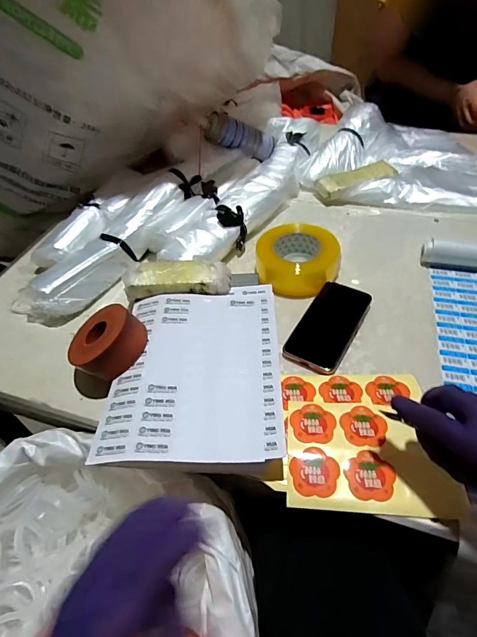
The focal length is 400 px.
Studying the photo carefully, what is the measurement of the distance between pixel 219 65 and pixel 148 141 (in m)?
0.211

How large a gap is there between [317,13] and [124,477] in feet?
9.030

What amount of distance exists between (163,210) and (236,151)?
25.4 cm

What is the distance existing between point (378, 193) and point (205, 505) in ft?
2.135

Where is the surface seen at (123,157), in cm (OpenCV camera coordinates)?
(-25.1, -35.2, 86.3)

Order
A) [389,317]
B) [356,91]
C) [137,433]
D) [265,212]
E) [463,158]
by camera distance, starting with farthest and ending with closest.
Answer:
[356,91]
[463,158]
[265,212]
[389,317]
[137,433]

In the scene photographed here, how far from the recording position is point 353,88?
5.677 ft

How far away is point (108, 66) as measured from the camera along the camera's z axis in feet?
2.176

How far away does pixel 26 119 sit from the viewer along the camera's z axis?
28.73 inches

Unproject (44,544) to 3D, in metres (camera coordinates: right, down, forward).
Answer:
(-0.251, 0.292, 0.512)

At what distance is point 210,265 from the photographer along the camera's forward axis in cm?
62.0

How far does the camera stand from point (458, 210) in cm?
77.0

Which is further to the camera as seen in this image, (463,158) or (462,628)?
(463,158)

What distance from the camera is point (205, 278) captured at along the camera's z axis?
1.948ft

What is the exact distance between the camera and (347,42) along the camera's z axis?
2.110 m

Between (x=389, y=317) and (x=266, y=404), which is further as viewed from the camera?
(x=389, y=317)

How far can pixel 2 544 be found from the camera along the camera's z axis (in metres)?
0.489

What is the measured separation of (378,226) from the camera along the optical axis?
768mm

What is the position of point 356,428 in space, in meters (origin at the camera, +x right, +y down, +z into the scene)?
(0.141, 0.131, 0.471)

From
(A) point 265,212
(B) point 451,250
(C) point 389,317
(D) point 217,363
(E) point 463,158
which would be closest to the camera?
(D) point 217,363

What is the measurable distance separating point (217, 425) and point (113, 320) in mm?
199

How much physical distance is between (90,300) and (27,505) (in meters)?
0.309

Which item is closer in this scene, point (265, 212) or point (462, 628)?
point (462, 628)
